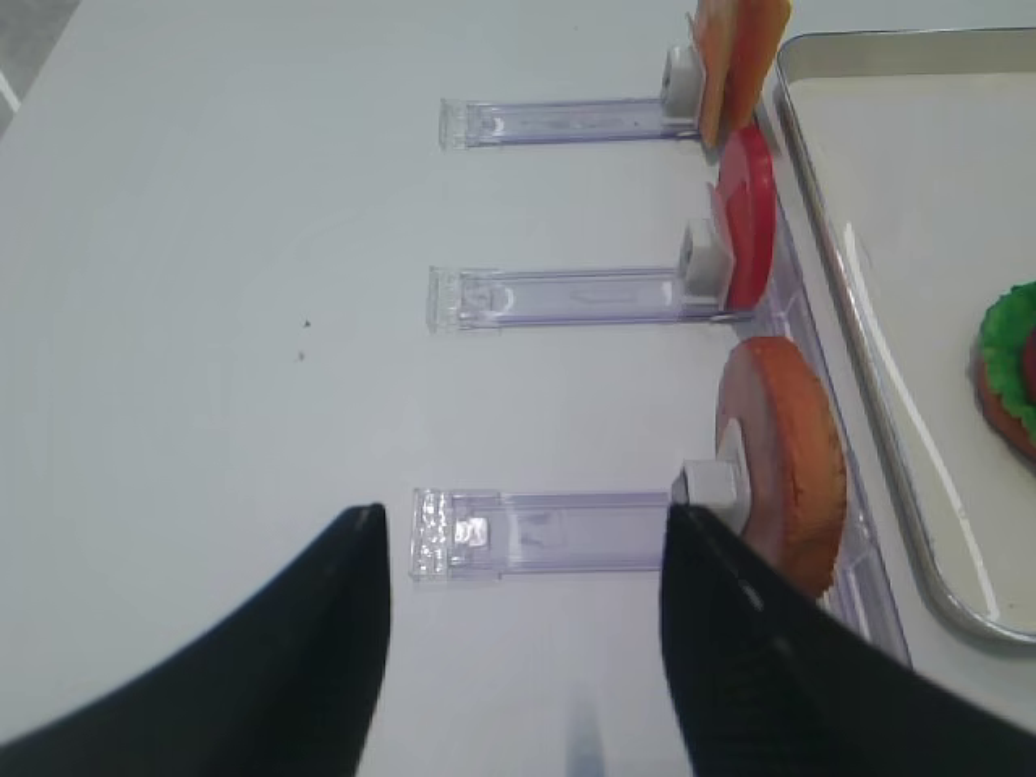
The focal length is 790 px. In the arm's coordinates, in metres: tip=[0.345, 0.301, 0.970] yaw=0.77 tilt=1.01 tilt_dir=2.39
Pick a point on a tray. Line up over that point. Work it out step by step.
Tray: pixel (912, 125)
Going straight down, the gripper lands at: (562, 762)
Gap right in the picture ~ 0.217 m
Gap up in the picture ~ 0.333 m
Picture right, in the arm's axes = (cos(yaw), sin(yaw)) = (cos(0.77), sin(0.77)) = (0.718, 0.696)
Picture up, in the arm's axes = (-sin(yaw), cos(yaw)) = (-0.696, 0.718)
Move = gap right * picture right + gap up * picture up = 0.217 * (0.718, 0.696) + 0.333 * (-0.696, 0.718) = (-0.076, 0.390) m
Target = tip + move = (0.345, 0.301) + (-0.076, 0.390) = (0.269, 0.691) m
Length of the move = sqrt((-0.076)**2 + 0.390**2) = 0.397 m
Lined up before moving (within 0.02 m)? 0.397 >= 0.02, so no
